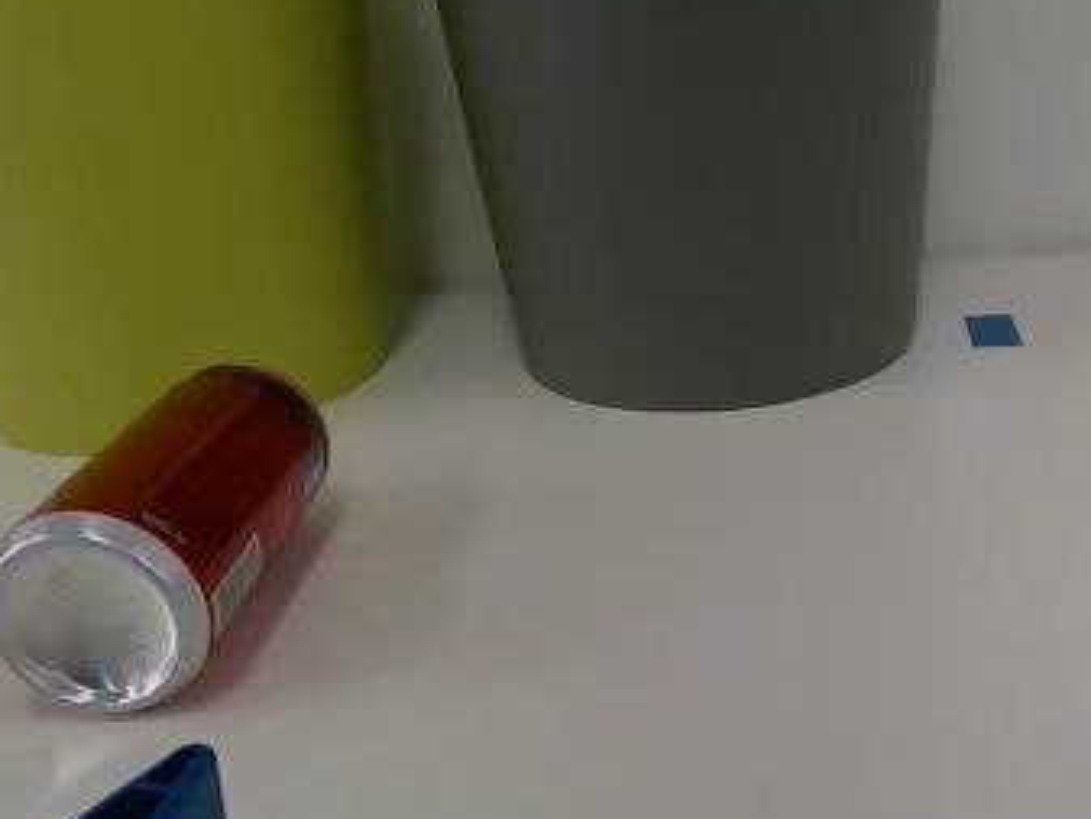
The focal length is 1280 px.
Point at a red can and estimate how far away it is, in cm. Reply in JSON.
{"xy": [124, 581], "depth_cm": 27.8}
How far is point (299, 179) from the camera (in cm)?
45.2
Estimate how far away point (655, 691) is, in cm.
29.0
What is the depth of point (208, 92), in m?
0.416
